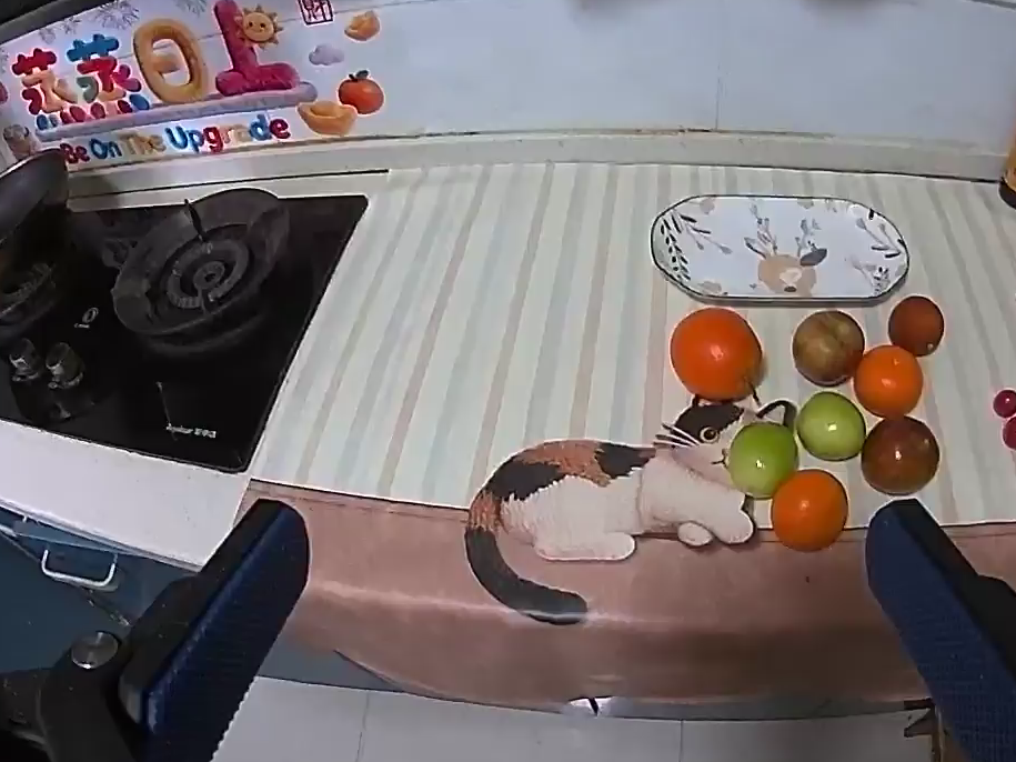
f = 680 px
<question>Depth check: which is nearer the camera, the gas stove or the big orange at (718, 354)?
A. the gas stove
B. the big orange</question>
<answer>B. the big orange</answer>
<question>Would you mind estimating how wide the big orange at (718, 354) is?
A. 78 millimeters
B. 42 millimeters
C. 142 millimeters
D. 260 millimeters</question>
<answer>A. 78 millimeters</answer>
<question>Depth of the oval deer-pattern plate from the viewer?
A. 710 millimeters
B. 388 millimeters
C. 212 millimeters
D. 1300 millimeters</question>
<answer>A. 710 millimeters</answer>
<question>depth of the frying pan at (9, 219)
A. 292 millimeters
B. 713 millimeters
C. 1114 millimeters
D. 456 millimeters</question>
<answer>B. 713 millimeters</answer>
